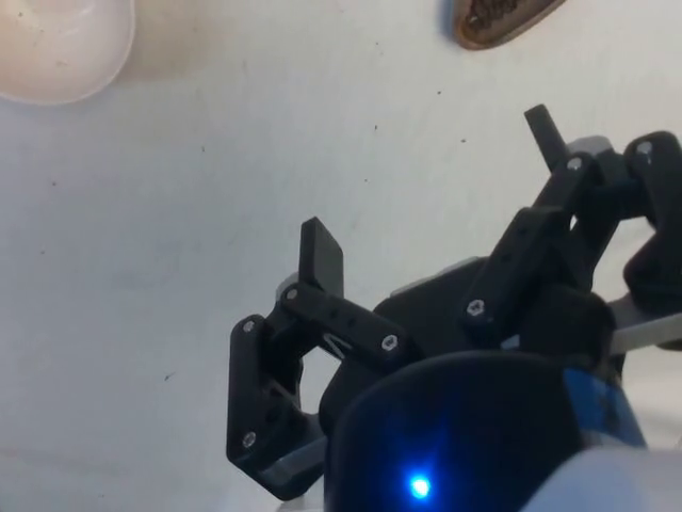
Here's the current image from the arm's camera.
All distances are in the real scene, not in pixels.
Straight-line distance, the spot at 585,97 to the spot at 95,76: 0.33 metres.
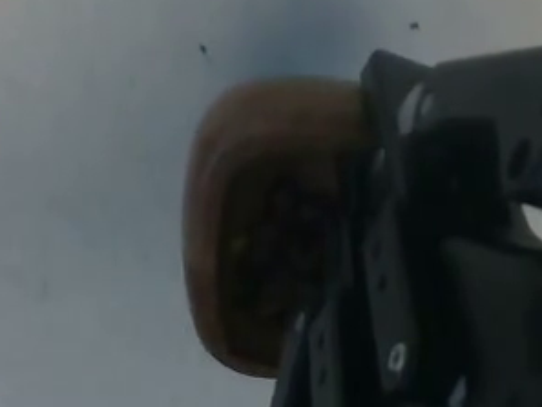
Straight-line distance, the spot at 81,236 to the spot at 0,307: 0.07 metres.
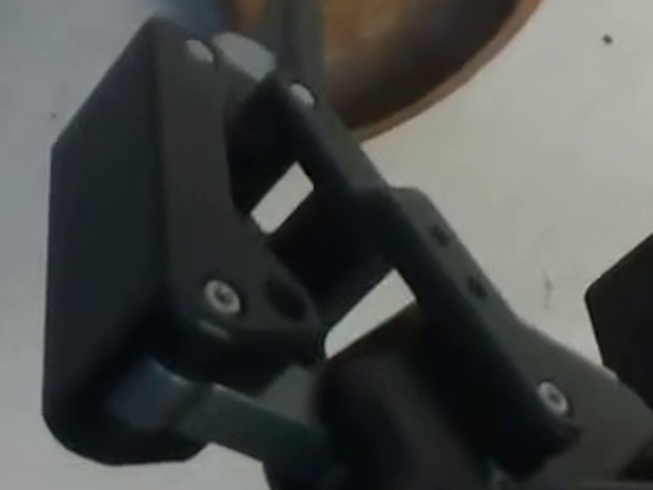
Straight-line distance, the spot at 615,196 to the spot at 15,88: 0.19 metres.
